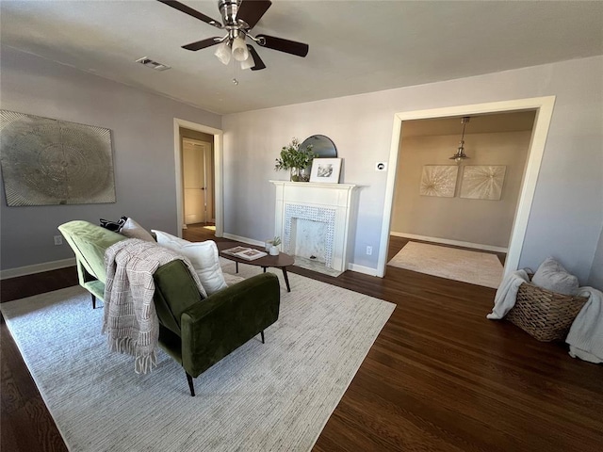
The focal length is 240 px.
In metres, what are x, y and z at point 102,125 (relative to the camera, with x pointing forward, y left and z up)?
(3.18, 2.70, 1.36)

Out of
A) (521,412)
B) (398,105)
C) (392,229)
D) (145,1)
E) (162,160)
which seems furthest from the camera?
(392,229)

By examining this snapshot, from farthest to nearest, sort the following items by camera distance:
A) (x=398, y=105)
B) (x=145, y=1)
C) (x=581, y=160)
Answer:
(x=398, y=105)
(x=581, y=160)
(x=145, y=1)

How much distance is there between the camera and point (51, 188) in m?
2.87

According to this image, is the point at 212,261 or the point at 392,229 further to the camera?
the point at 392,229

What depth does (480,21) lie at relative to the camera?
1720 mm

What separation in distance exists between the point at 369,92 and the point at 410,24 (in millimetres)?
1427

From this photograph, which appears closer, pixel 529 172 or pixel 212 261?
pixel 212 261

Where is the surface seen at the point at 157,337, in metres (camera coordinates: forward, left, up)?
(1.30, 0.80, -0.62)

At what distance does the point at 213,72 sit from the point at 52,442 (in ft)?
10.9

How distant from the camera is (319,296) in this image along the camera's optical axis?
8.77 feet

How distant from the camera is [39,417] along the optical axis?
4.07 ft

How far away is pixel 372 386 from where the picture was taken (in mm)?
1535

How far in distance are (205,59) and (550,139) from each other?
3.61 metres

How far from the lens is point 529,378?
1655 millimetres

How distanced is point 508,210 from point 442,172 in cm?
152

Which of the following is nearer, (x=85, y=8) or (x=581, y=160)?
(x=85, y=8)

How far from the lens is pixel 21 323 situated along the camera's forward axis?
1.94m

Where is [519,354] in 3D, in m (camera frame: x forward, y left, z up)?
(1.89, -1.75, -1.03)

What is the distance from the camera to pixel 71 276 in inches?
113

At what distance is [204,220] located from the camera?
6.88m

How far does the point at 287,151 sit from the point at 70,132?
279 centimetres

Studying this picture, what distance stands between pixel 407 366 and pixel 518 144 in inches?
212
